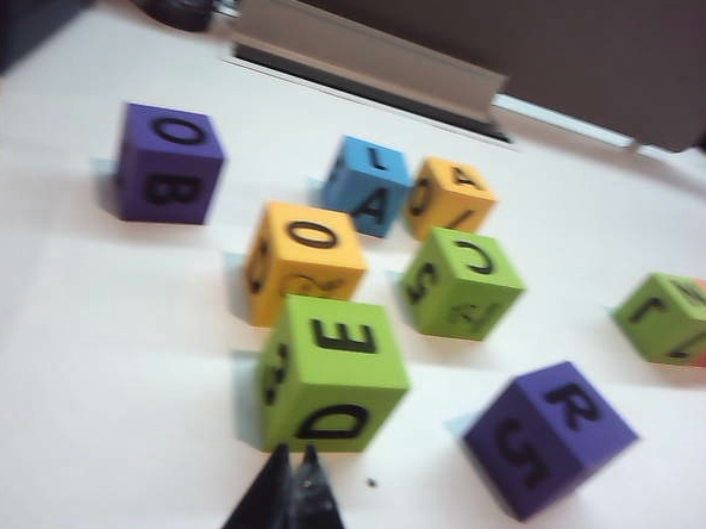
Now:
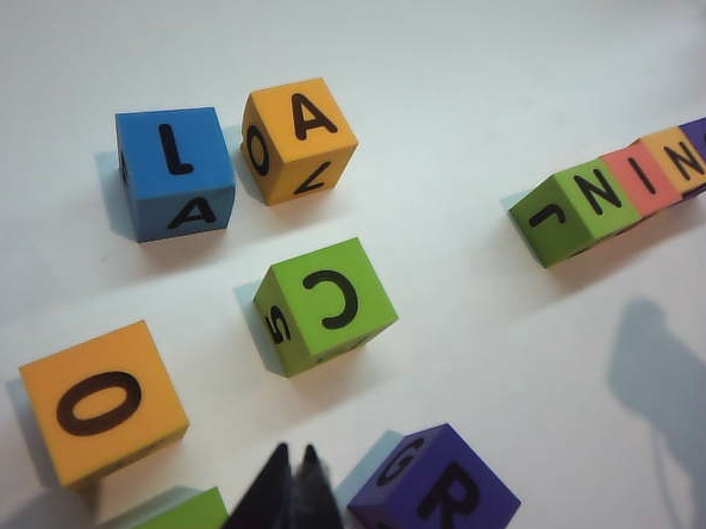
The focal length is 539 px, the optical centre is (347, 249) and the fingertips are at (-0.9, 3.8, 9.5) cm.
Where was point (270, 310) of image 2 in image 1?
[417, 273]
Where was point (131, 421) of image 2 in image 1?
[330, 251]
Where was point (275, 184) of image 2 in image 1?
[429, 217]
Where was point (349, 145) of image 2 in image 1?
[490, 200]
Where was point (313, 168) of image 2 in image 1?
[460, 211]
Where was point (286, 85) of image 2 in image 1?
[448, 162]
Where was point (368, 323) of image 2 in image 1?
[502, 279]
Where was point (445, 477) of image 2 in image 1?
[567, 389]
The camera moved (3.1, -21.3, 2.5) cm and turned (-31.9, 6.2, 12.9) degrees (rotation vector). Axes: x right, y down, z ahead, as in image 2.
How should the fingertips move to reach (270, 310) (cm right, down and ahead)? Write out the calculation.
Same point in image 1: (417, 273)
Lens distortion: small
Corrected for the turn = (417, 273) rotated by (31.9, -6.2, -12.9) degrees = (330, -63)
Parallax in y = -63 - 310 = -373 px
Pixels from centre = -63 - 249 = -312 px
Depth = (focal length * move down - pixels from centre * move ahead) / parallax = (539 * (-21.3) - (-312) * 2.5) / (-373) = (-11480.7 - (-780)) / (-373) = -10700.7 / (-373) = 28.7 cm
Right of the camera = (x - centre x) * depth / focal length = (270 - 347) * 28.7 / 539 = -4.1 cm
Down from the camera = (y - centre y) * depth / focal length = (310 - 249) * 28.7 / 539 = 3.2 cm
Offset = (right, down, depth) - fingertips = (-4.1, 3.2, 28.7) - (-0.9, 3.8, 9.5) = (-3.2, -0.6, 19.2) cm
Is that point where the fingertips would close? no
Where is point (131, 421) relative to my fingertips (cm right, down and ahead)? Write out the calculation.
Same point in image 1: (330, 251)
Lens distortion: small
Corrected for the turn = (330, 251) rotated by (31.9, -6.2, -12.9) degrees = (224, -70)
Parallax in y = -70 - 421 = -491 px
Pixels from centre = -70 - 249 = -319 px
Depth = (focal length * move down - pixels from centre * move ahead) / parallax = (539 * (-21.3) - (-319) * 2.5) / (-491) = (-11480.7 - (-797.5)) / (-491) = -10683.2 / (-491) = 21.8 cm
Right of the camera = (x - centre x) * depth / focal length = (131 - 347) * 21.8 / 539 = -8.7 cm
Down from the camera = (y - centre y) * depth / focal length = (421 - 249) * 21.8 / 539 = 7.0 cm
Offset = (right, down, depth) - fingertips = (-8.7, 7.0, 21.8) - (-0.9, 3.8, 9.5) = (-7.8, 3.2, 12.3) cm
Is that point where the fingertips would close? no
